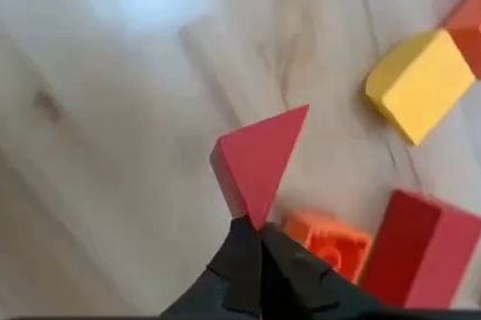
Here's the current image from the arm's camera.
Prompt: Compute the depth of the yellow block @ (420, 79) in camera coordinates.
Response: 15.2 cm.

Prompt: What would you say the width of the yellow block @ (420, 79) is?
Response: 4.0 cm.

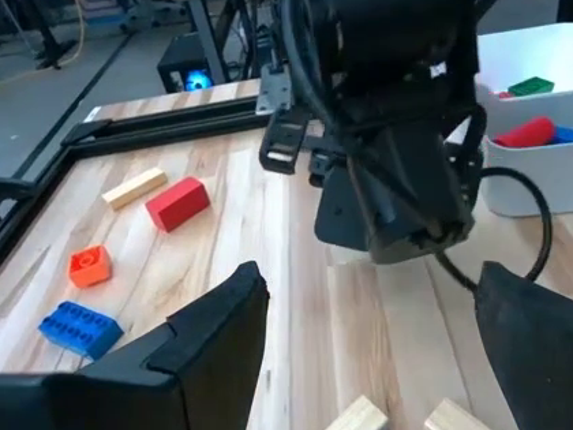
Prompt: Compute the depth of the red block @ (183, 199) in camera coordinates.
Response: 48.7 cm.

Prompt: What would you say the width of the red block @ (183, 199) is?
Response: 3.8 cm.

